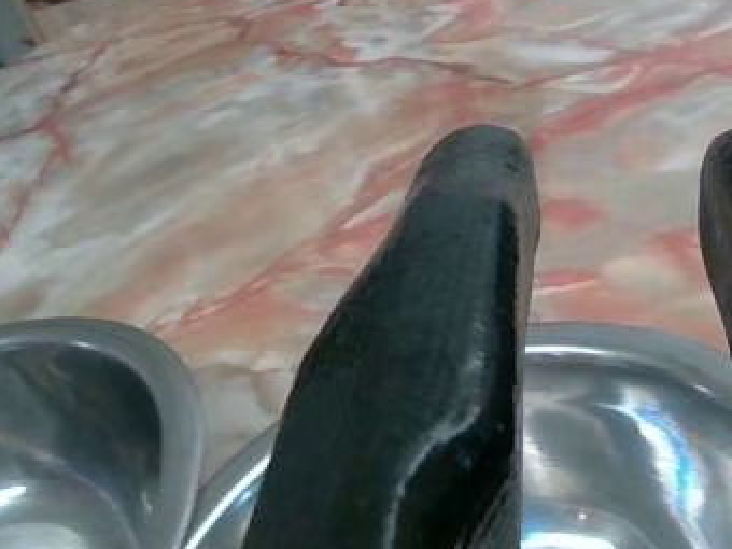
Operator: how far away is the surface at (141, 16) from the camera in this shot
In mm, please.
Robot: 846 millimeters
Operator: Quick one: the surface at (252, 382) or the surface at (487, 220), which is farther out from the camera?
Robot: The surface at (252, 382)
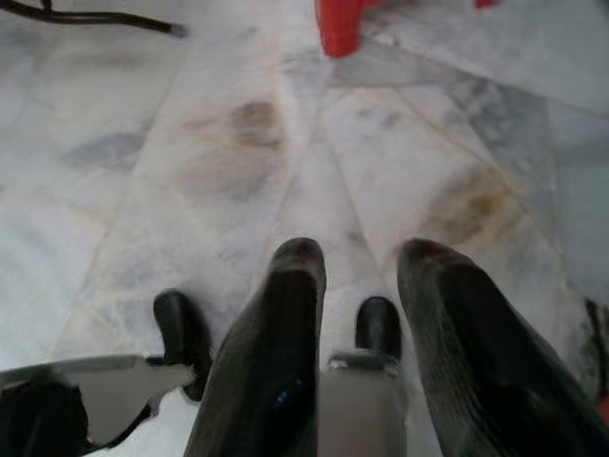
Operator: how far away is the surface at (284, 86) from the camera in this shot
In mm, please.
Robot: 739 millimeters
